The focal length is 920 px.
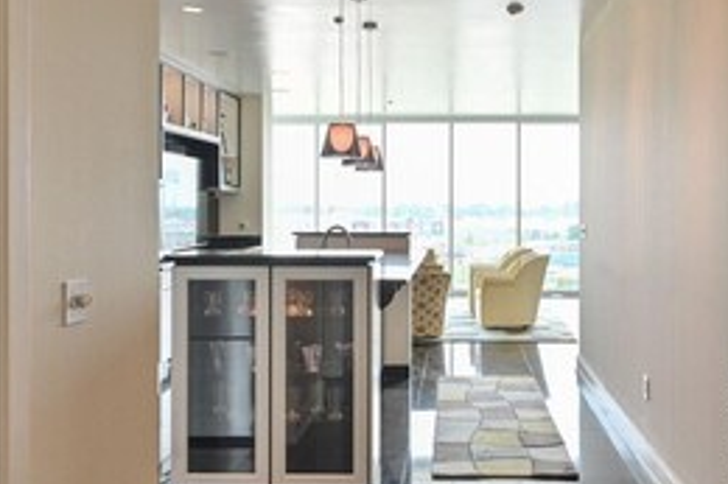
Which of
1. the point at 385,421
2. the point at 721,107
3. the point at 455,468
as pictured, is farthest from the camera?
the point at 385,421

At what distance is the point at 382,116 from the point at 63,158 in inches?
412

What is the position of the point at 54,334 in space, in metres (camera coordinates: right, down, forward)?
(-0.73, 0.21, 2.33)

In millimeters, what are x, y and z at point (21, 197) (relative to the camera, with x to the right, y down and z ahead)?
(-739, -104, 2093)

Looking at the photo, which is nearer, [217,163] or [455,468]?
[455,468]

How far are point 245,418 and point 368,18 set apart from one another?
10.7ft

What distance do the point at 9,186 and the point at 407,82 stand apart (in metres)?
8.01

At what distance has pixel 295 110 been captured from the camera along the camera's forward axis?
12.5 meters

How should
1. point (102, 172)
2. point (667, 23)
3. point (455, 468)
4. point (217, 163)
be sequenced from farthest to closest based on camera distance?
1. point (217, 163)
2. point (455, 468)
3. point (667, 23)
4. point (102, 172)

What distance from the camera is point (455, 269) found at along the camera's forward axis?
1301 cm

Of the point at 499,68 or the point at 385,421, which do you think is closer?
the point at 385,421

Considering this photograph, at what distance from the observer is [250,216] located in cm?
1184

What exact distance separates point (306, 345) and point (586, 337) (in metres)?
3.28

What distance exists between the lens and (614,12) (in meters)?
5.61

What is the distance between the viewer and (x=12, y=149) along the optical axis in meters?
2.05

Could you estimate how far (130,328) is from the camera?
286 cm

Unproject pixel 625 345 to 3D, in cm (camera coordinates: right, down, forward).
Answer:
(155, 60, 539)

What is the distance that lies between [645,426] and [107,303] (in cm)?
315

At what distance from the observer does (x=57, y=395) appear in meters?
2.36

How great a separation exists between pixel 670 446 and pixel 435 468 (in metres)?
1.31

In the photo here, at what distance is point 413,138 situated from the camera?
42.1 ft

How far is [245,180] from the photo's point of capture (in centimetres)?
1184
